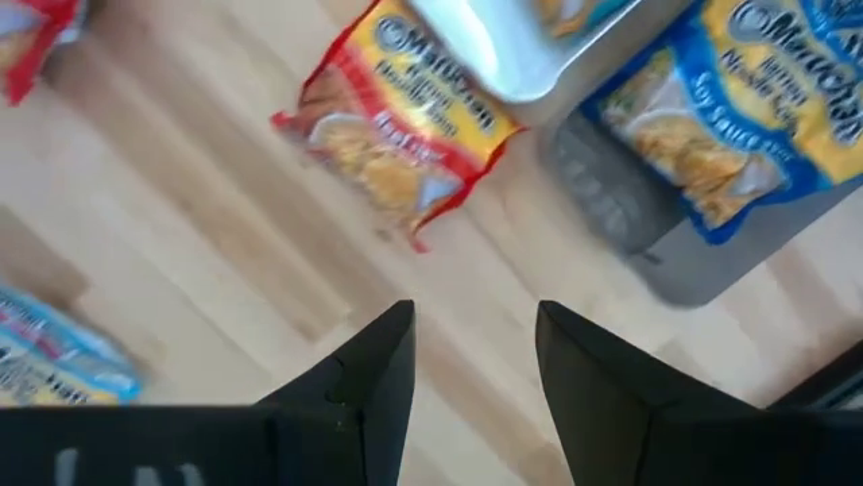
**my fingertips and the red packet at pixel (393, 128), less than 4 inches apart?**
nope

**You're looking through the wrist camera. How would you move to aim straight at the white bin at pixel (526, 42)?**
1.9 inches to the right / 3.2 inches up

**L/R offset to the blue-banded packet at pixel (715, 135) from the tips?**
6.0 inches to the right

**For the gripper to line up with the blue-banded packet at pixel (715, 135), what vertical move in the tool frame is needed?**
1.0 inches up

**What's the approach-axis offset to the dark-grey bin at pixel (620, 218) from the fingertips?**
8.3 inches

